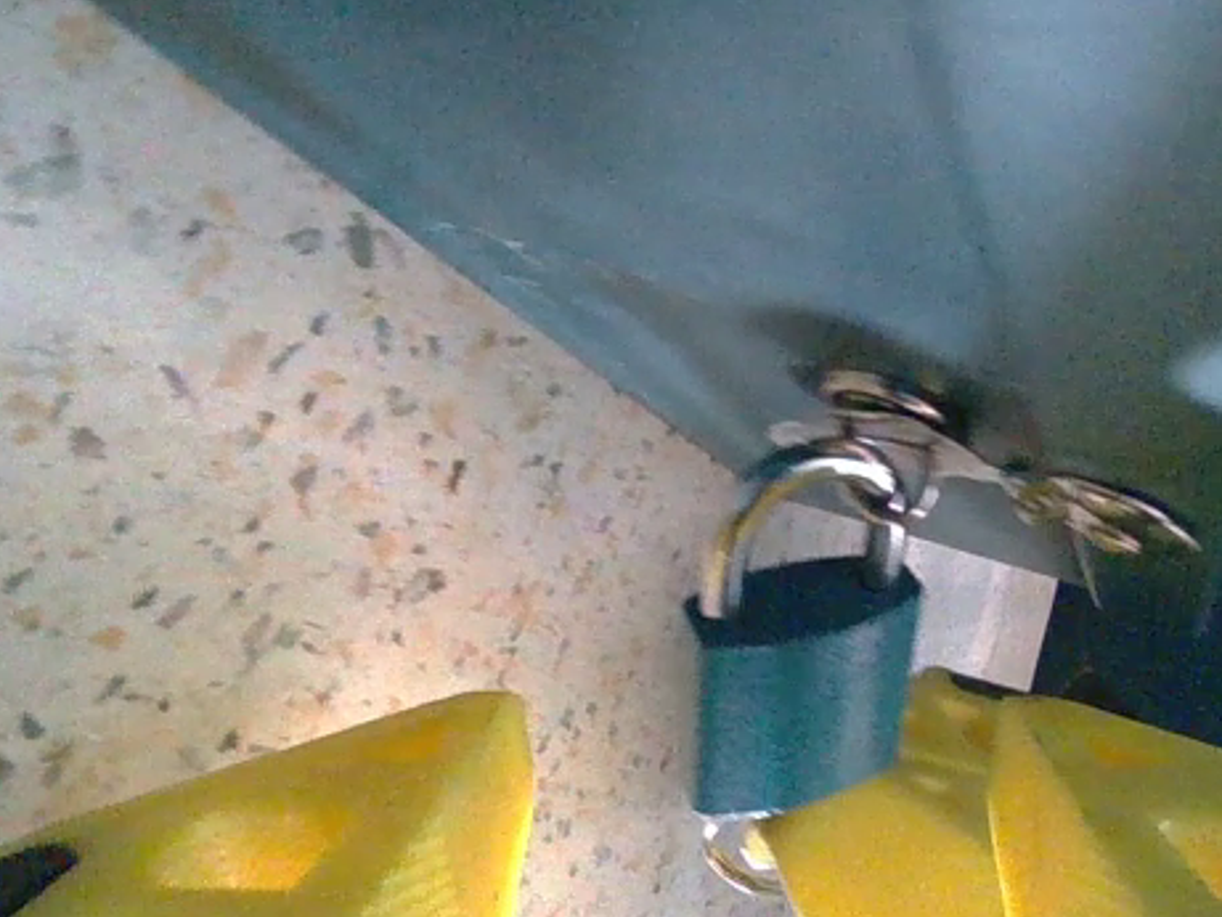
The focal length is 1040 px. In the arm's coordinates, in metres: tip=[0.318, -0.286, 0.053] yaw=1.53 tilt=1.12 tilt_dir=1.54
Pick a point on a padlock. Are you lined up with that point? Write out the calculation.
Padlock: at (804, 677)
Spot straight below the gripper: (415, 616)
Gap right in the picture: about 0.010 m
Gap up in the picture: about 0.000 m
Picture right, in the arm's axes = (cos(yaw), sin(yaw)) = (cos(1.53), sin(1.53)) = (0.041, 0.999)
Picture up, in the arm's axes = (-sin(yaw), cos(yaw)) = (-0.999, 0.041)
Move = gap right * picture right + gap up * picture up = 0.010 * (0.041, 0.999) + 0.000 * (-0.999, 0.041) = (0.000, 0.010) m
Target = tip + move = (0.318, -0.286) + (0.000, 0.010) = (0.318, -0.276) m
Distance to move = sqrt(0.000^2 + 0.010^2) = 0.010 m
Lined up (within 0.02 m)? 0.010 < 0.02, so yes
